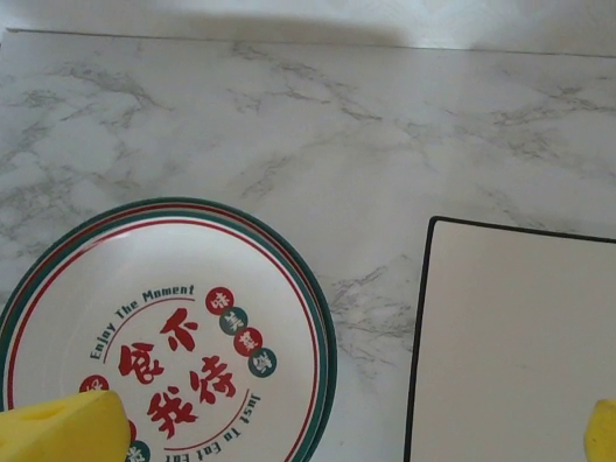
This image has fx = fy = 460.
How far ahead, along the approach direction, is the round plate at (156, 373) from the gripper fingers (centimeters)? ~12.8 centimetres
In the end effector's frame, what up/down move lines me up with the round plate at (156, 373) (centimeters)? Down by 10.2 centimetres
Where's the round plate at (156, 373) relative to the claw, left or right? Left
